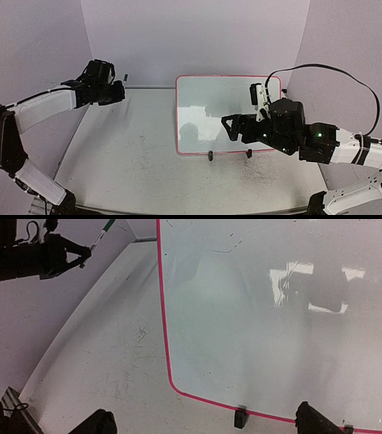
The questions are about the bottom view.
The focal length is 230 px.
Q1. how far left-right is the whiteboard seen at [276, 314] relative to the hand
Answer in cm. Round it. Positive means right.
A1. +8

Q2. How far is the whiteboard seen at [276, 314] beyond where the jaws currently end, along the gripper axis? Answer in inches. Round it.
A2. 7

